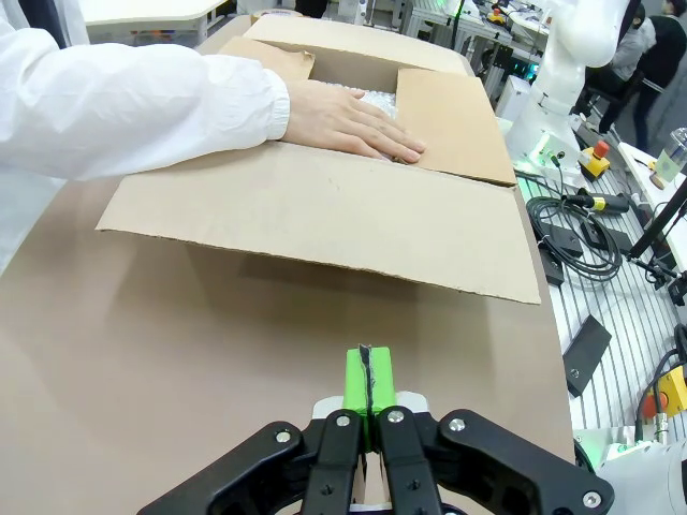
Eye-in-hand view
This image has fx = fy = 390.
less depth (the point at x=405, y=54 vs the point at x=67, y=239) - The point at x=67, y=239
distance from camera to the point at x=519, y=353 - 0.349 m
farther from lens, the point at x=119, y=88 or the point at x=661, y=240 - The point at x=661, y=240
